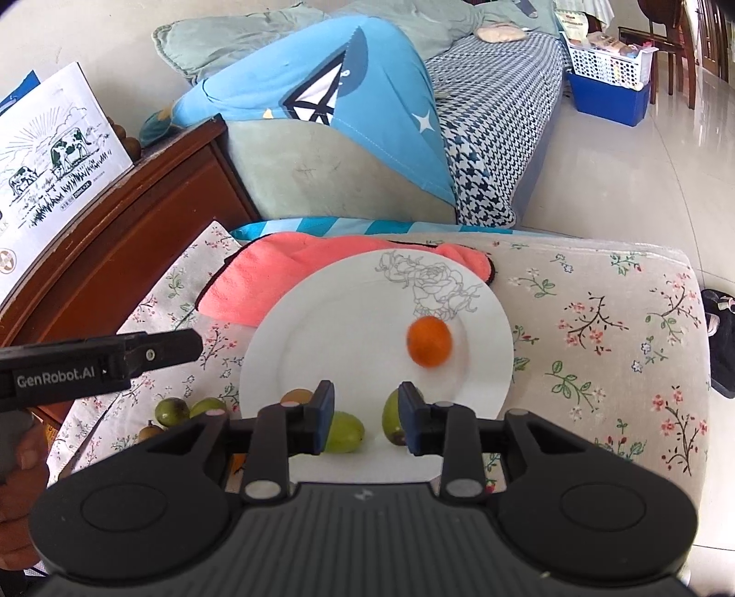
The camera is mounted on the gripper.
Could you tell me whether the orange at 430,336 would fit into a gap 5 centimetres wide?
a) No b) Yes
Answer: b
What's the distance from my viewpoint to the orange at 430,336?
a) 32.4 centimetres b) 71.1 centimetres c) 48.0 centimetres d) 21.9 centimetres
Answer: d
For the white plate and the green fruit at 345,436, whose distance to the camera is larger?
a) the green fruit b) the white plate
Answer: b
Give the depth of the pink towel relative to the camera.
a) 118.7 centimetres b) 34.3 centimetres c) 63.8 centimetres
Answer: b
